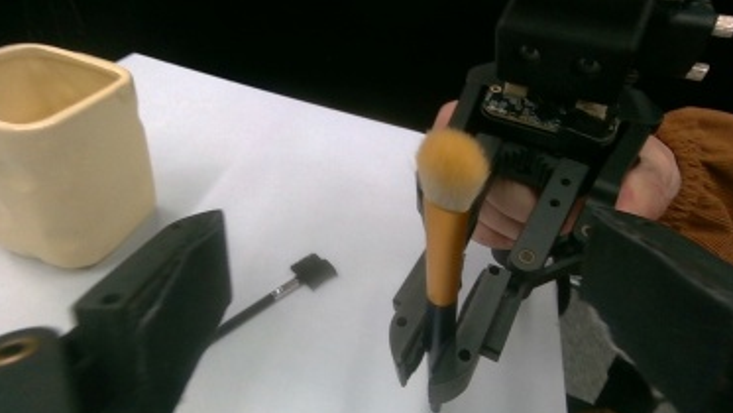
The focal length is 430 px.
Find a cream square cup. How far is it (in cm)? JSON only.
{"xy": [50, 168], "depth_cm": 21.7}
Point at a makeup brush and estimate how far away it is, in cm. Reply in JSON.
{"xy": [451, 162], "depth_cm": 6.0}
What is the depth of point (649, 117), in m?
0.154
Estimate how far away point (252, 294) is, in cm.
28.1
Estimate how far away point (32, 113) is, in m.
0.277
